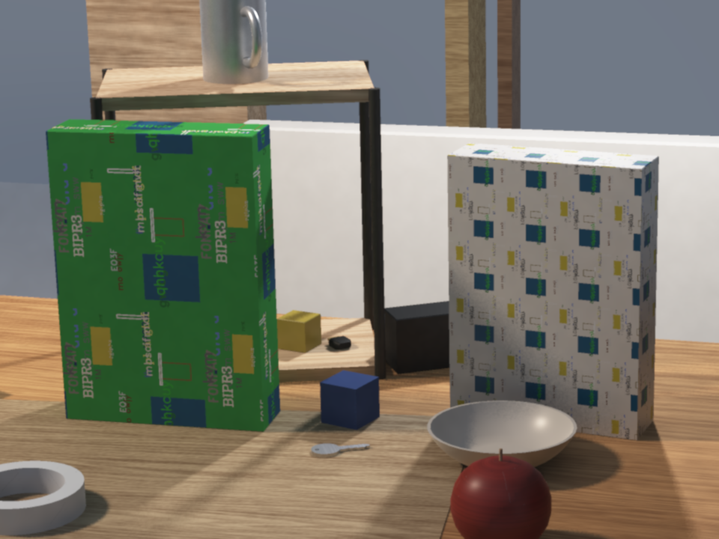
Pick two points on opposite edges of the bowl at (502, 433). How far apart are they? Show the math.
Real span ≈ 13.2 cm
Edge pixels: (429, 432), (573, 434)
Span in pixels = √((573 − 429)² + (434 − 432)²) = 144 px
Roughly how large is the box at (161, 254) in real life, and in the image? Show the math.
Real span ≈ 29.7 cm
Edge pixels: (157, 121), (168, 425)
Span in pixels = √((168 − 157)² + (425 − 121)²) = 304 px
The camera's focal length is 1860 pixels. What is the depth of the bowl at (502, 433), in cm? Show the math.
Depth = focal length × real span ÷ span in pixels = 1860 × 13.2 ÷ 144 = 170.5 cm
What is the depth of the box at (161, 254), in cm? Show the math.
Depth = focal length × real span ÷ span in pixels = 1860 × 29.7 ÷ 304 = 181.7 cm
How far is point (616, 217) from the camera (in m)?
1.70
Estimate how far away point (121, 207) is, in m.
1.76
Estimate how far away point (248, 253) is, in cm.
174.6
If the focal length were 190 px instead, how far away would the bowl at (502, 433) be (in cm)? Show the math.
Depth = focal length × real span ÷ span in pixels = 190 × 13.2 ÷ 144 = 17.4 cm
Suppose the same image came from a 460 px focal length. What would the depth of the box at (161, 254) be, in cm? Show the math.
Depth = focal length × real span ÷ span in pixels = 460 × 29.7 ÷ 304 = 44.9 cm
